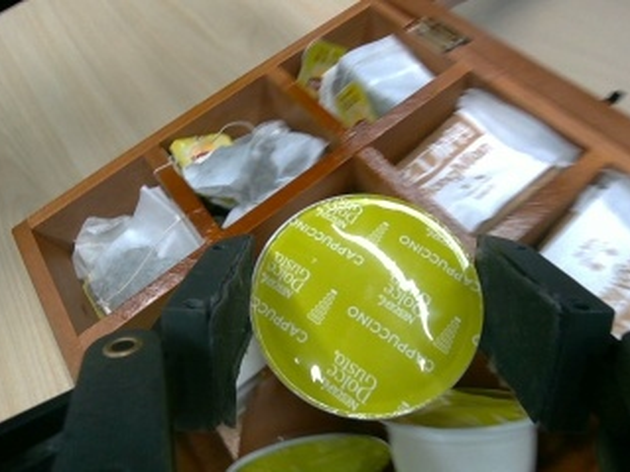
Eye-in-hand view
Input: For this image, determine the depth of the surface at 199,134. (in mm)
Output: 193 mm
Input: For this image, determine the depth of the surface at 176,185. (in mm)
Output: 171 mm
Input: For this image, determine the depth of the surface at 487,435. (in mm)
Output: 113 mm
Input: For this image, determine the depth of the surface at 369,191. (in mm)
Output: 167 mm
